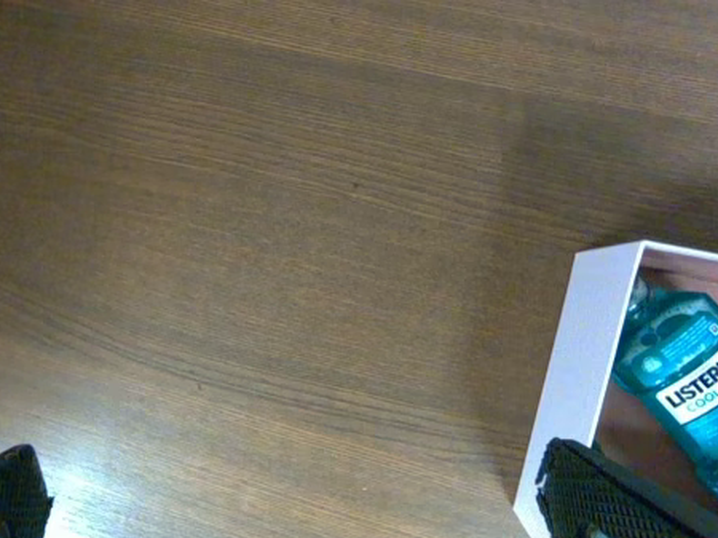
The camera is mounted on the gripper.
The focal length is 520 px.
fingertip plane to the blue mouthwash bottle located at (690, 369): 19.4 centimetres.
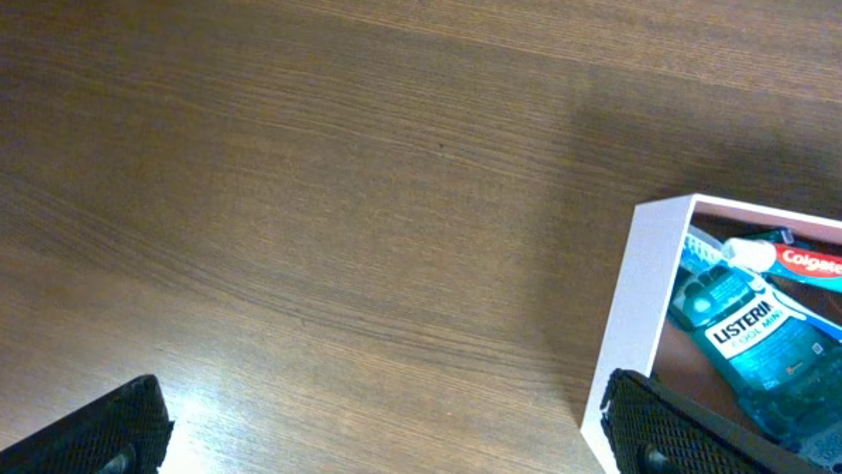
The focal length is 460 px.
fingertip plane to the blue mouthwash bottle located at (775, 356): 17.7 centimetres.
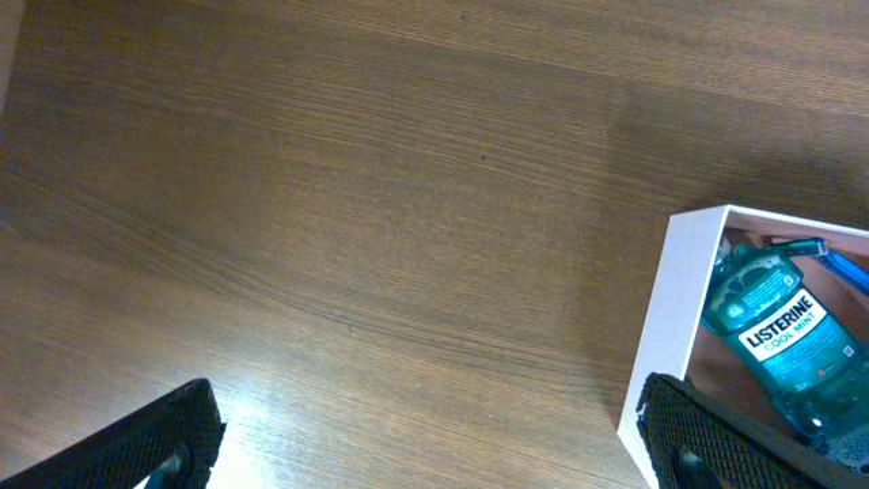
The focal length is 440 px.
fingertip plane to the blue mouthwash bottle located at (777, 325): 19.0 centimetres.
